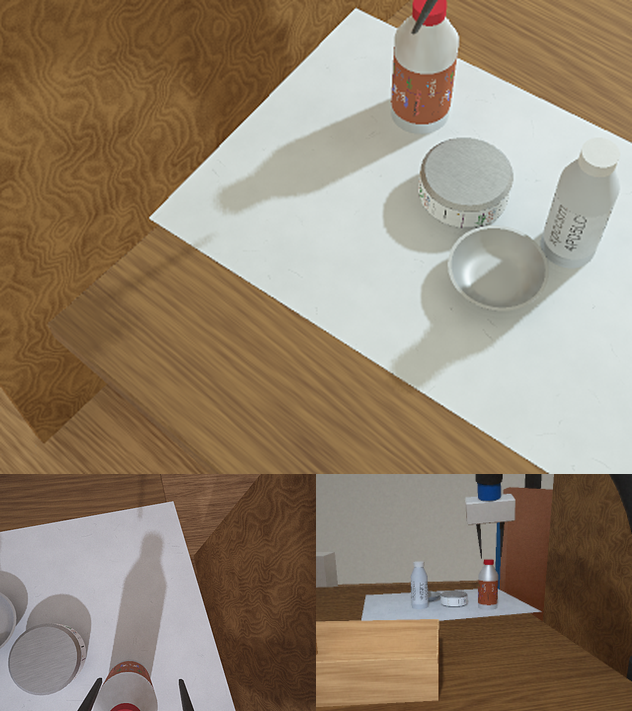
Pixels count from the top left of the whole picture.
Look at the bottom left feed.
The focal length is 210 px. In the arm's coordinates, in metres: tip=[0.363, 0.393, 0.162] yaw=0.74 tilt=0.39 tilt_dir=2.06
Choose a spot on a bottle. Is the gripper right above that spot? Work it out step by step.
Bottle: pixel (127, 689)
Spot straight below the gripper: (137, 655)
Offset right in the picture ≈ -0.010 m
Offset up in the picture ≈ -0.014 m
Picture right, in the arm's axes = (cos(yaw), sin(yaw)) = (cos(0.74), sin(0.74)) = (0.738, 0.674)
Picture up, in the arm's axes = (-sin(yaw), cos(yaw)) = (-0.674, 0.738)
Move = offset right × picture right + offset up × picture up = -0.010 × (0.738, 0.674) + (-0.014) × (-0.674, 0.738) = (0.002, -0.017) m
Goal = tip + move = (0.363, 0.393) + (0.002, -0.017) = (0.365, 0.376) m
Length of the move = √(0.002² + (-0.017)²) = 0.017 m
Lined up (within 0.02 m)? 0.017 < 0.02, so yes
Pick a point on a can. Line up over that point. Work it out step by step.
Can: pixel (46, 658)
Spot straight below the gripper: (137, 655)
Offset right in the picture ≈ -0.109 m
Offset up in the picture ≈ 0.001 m
Picture right, in the arm's axes = (cos(yaw), sin(yaw)) = (cos(0.74), sin(0.74)) = (0.738, 0.674)
Picture up, in the arm's axes = (-sin(yaw), cos(yaw)) = (-0.674, 0.738)
Move = offset right × picture right + offset up × picture up = -0.109 × (0.738, 0.674) + 0.001 × (-0.674, 0.738) = (-0.081, -0.073) m
Goal = tip + move = (0.363, 0.393) + (-0.081, -0.073) = (0.282, 0.320) m
Length of the move = √((-0.081)² + (-0.073)²) = 0.109 m
Lined up to begin with (within 0.02 m)? 0.109 ≥ 0.02, so no
